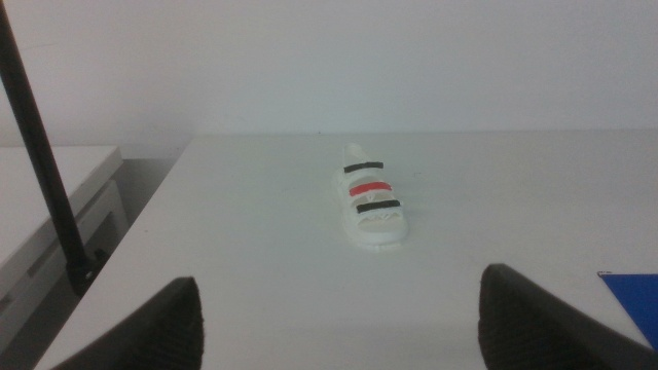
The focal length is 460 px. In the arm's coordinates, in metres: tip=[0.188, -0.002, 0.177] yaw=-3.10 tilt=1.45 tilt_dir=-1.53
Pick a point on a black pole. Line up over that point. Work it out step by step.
Black pole: pixel (46, 163)
Where the gripper would land: below the picture
Gap right in the picture ≈ -0.266 m
Gap up in the picture ≈ 0.307 m
Picture right, in the arm's axes = (cos(yaw), sin(yaw)) = (cos(-3.10), sin(-3.10)) = (-0.999, -0.042)
Picture up, in the arm's axes = (-sin(yaw), cos(yaw)) = (0.042, -0.999)
Move = gap right * picture right + gap up * picture up = -0.266 * (-0.999, -0.042) + 0.307 * (0.042, -0.999) = (0.279, -0.296) m
Goal = tip + move = (0.188, -0.002) + (0.279, -0.296) = (0.467, -0.298) m
Distance to move = sqrt(0.279^2 + (-0.296)^2) = 0.407 m
Already lined up (within 0.02 m)? 0.407 >= 0.02, so no
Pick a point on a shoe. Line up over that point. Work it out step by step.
Shoe: pixel (372, 206)
Where the gripper would land: below the picture
Gap right in the picture ≈ 0.038 m
Gap up in the picture ≈ 0.280 m
Picture right, in the arm's axes = (cos(yaw), sin(yaw)) = (cos(-3.10), sin(-3.10)) = (-0.999, -0.042)
Picture up, in the arm's axes = (-sin(yaw), cos(yaw)) = (0.042, -0.999)
Move = gap right * picture right + gap up * picture up = 0.038 * (-0.999, -0.042) + 0.280 * (0.042, -0.999) = (-0.026, -0.281) m
Goal = tip + move = (0.188, -0.002) + (-0.026, -0.281) = (0.162, -0.283) m
Distance to move = sqrt((-0.026)^2 + (-0.281)^2) = 0.282 m
Already lined up (within 0.02 m)? 0.282 >= 0.02, so no
